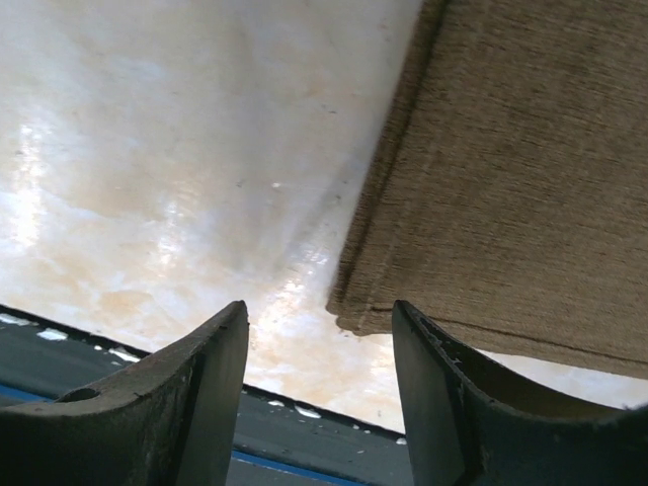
Prompt: Please tell me the depth of point (x=572, y=389) as seen from the camera.
Response: about 20.1 cm

Prompt: Say the depth of point (x=392, y=169).
Response: about 12.7 cm

Prompt: As seen in the photo, which lies farther from the camera: point (x=391, y=301) or point (x=620, y=85)?
Response: point (x=391, y=301)

Prompt: Is point (x=148, y=446) more in the foreground than point (x=574, y=197)?
Response: yes

